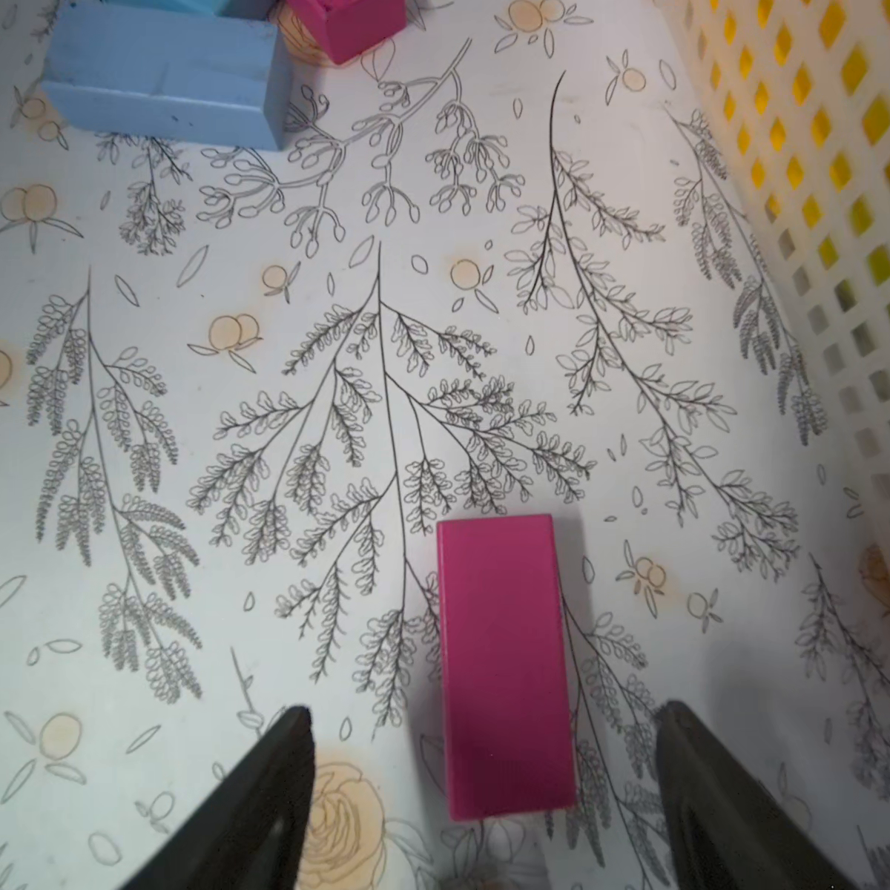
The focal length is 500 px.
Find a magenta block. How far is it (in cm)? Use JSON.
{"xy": [505, 670], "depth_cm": 11.8}
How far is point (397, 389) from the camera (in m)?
0.14
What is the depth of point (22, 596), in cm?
12.6
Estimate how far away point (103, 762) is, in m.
0.12
